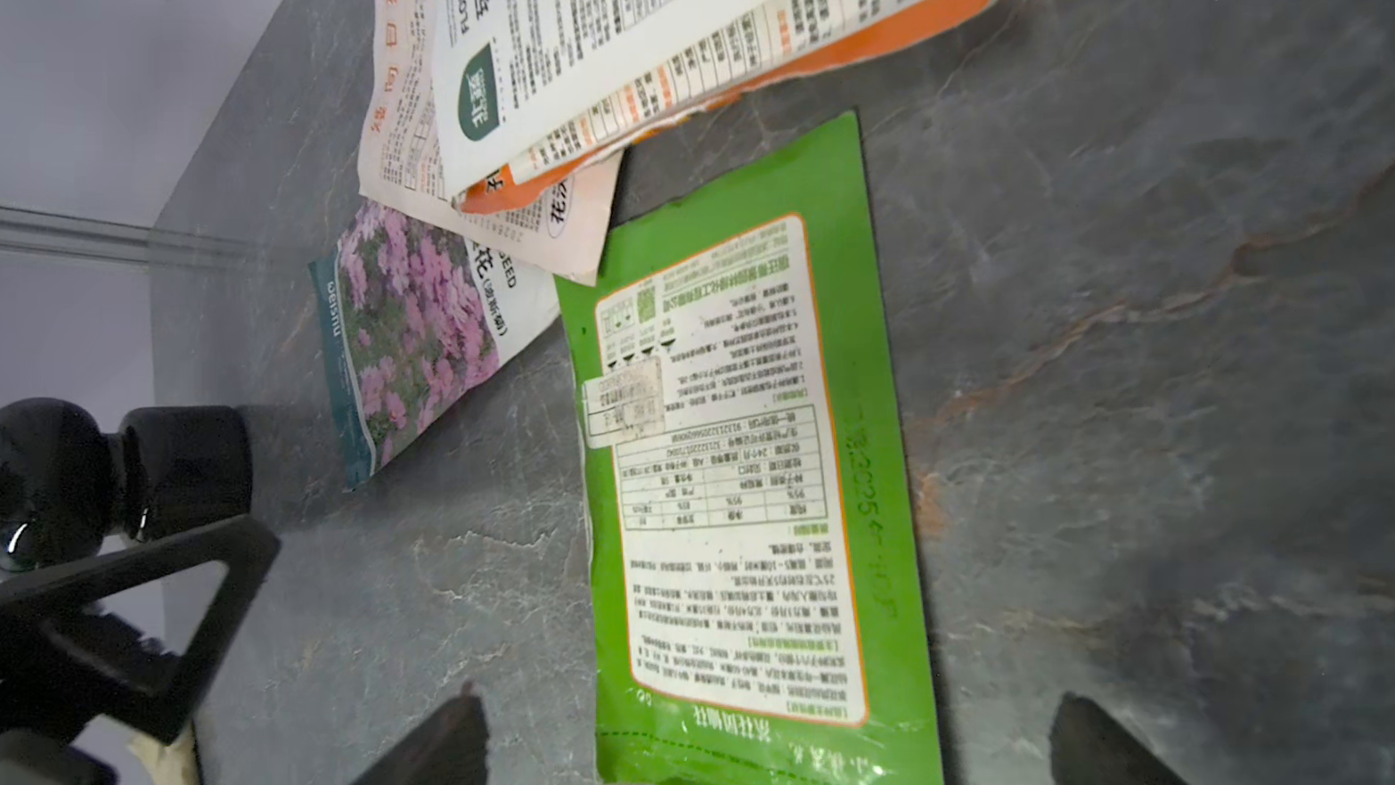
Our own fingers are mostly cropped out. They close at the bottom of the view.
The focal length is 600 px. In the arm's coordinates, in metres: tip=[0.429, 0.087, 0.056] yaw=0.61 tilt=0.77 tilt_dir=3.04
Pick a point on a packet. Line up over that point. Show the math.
Packet: pixel (767, 707)
Spot straight below the gripper: (875, 656)
Offset right in the image ≈ -0.028 m
Offset up in the image ≈ -0.018 m
Image right, in the arm's axes = (cos(yaw), sin(yaw)) = (cos(0.61), sin(0.61)) = (0.820, 0.573)
Image up, in the arm's axes = (-sin(yaw), cos(yaw)) = (-0.573, 0.820)
Move = offset right · image right + offset up · image up = -0.028 · (0.820, 0.573) + (-0.018) · (-0.573, 0.820) = (-0.013, -0.031) m
Target = tip + move = (0.429, 0.087) + (-0.013, -0.031) = (0.416, 0.056) m
Length of the move = √((-0.013)² + (-0.031)²) = 0.034 m
Lined up before the move (within 0.02 m)? 0.034 ≥ 0.02, so no
